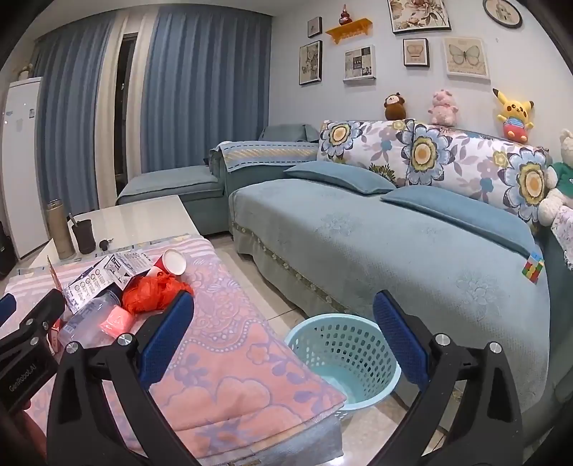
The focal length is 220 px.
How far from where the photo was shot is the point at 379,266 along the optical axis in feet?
1.640

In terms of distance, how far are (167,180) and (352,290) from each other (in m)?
1.464

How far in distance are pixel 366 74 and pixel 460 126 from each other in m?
0.800

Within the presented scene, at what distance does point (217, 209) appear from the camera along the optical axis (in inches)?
56.72

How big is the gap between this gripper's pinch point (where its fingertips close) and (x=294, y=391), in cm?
16.7

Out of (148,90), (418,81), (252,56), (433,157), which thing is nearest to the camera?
(433,157)

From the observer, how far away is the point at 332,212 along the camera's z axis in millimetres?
760

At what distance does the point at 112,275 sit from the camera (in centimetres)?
28.9

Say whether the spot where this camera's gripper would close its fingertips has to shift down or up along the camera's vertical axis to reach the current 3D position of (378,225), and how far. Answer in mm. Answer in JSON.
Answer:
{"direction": "up", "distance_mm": 60}

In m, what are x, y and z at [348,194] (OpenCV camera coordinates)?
(0.272, -0.169, 0.926)

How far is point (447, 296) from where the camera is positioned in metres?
0.356

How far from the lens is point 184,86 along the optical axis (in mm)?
1807

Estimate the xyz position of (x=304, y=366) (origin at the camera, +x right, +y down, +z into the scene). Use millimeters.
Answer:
(24, 176, 252)

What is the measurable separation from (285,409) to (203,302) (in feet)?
0.775

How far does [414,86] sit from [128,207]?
1825mm

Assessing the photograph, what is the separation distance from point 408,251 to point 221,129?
7.703ft

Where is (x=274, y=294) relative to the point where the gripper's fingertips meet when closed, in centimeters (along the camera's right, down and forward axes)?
(-5.5, 24.9, 86.6)

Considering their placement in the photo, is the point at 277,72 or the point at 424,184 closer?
the point at 424,184

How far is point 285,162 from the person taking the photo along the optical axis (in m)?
1.361

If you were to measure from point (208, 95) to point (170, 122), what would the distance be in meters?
0.518

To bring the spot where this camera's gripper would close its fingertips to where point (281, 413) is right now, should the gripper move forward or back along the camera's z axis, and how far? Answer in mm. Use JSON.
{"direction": "forward", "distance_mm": 50}

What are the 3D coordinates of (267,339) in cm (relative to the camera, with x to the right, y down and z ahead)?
(-2.6, 15.0, 28.5)

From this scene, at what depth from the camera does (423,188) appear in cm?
78.1

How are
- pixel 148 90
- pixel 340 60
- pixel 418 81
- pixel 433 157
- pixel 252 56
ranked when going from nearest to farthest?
pixel 433 157 → pixel 418 81 → pixel 340 60 → pixel 148 90 → pixel 252 56

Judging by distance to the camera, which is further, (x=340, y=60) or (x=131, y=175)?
(x=131, y=175)

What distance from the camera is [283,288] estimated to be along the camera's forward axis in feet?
3.007

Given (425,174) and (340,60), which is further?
(340,60)
